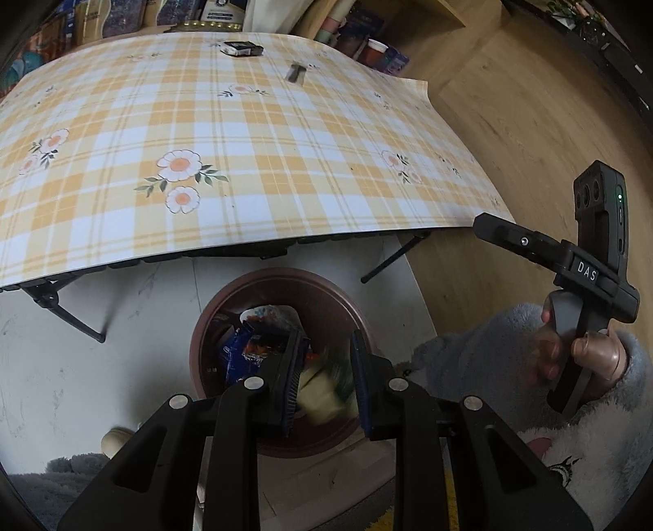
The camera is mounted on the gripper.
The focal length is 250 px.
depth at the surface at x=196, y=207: 6 inches
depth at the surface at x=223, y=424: 2 inches
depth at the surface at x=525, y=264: 23 inches
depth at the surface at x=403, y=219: 10 inches
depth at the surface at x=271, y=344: 16 inches
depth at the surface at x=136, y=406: 16 inches
